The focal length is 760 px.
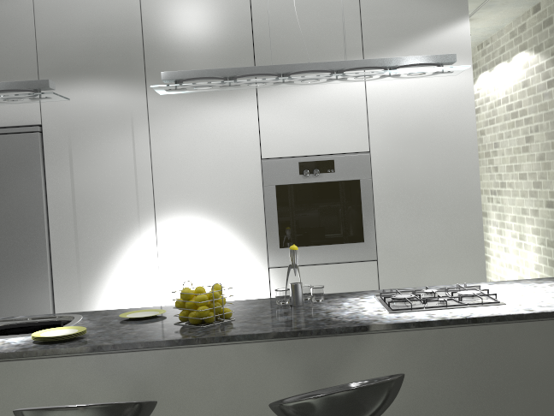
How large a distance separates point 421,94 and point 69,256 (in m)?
2.48

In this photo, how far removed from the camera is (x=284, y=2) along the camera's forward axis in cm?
482

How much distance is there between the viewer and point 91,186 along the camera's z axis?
4865mm

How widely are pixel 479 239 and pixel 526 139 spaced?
2709 millimetres

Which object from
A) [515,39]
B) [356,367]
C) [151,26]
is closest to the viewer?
[356,367]

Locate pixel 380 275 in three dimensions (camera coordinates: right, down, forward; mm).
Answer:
(664, 432, 4877)

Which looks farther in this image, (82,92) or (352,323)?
(82,92)

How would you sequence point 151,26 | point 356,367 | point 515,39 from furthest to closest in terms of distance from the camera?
point 515,39 > point 151,26 > point 356,367

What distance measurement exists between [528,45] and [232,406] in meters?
5.19

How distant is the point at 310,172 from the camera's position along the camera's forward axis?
485 centimetres

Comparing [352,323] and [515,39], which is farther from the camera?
[515,39]

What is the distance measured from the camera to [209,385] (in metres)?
2.99

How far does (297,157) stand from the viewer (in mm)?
5018

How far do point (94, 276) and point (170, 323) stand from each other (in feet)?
5.50

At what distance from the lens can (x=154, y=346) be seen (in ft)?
9.78

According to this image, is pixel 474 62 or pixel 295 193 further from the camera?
pixel 474 62

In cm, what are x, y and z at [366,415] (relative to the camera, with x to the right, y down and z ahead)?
(28, 64, 236)

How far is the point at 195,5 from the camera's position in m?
4.82

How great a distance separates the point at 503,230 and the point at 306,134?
4.10m

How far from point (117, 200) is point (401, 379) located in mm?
2882

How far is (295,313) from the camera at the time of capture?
3.36m

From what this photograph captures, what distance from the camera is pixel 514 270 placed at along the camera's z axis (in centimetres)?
790

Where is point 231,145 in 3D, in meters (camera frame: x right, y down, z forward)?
(-0.29, -0.40, 4.85)
